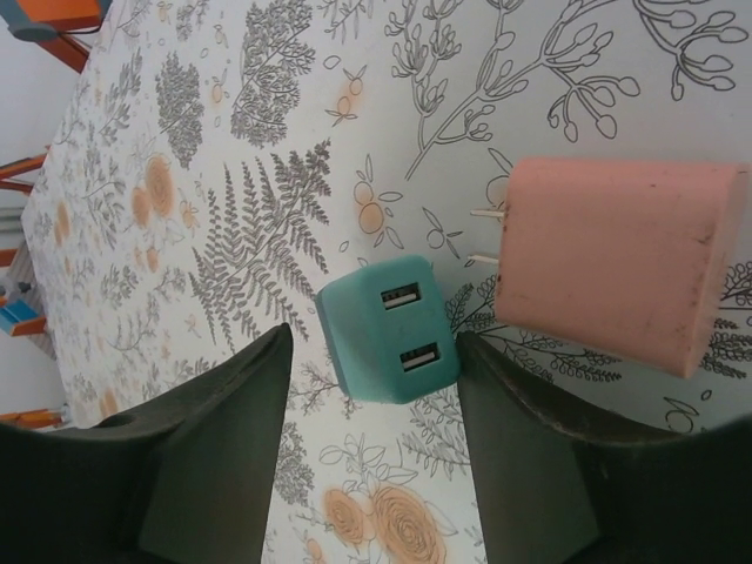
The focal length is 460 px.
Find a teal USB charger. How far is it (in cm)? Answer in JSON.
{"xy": [388, 329], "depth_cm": 13.1}
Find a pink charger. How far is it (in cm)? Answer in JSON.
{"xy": [611, 266], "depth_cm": 9.1}
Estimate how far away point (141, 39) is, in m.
0.283
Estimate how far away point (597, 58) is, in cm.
11.1
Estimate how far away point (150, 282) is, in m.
0.341
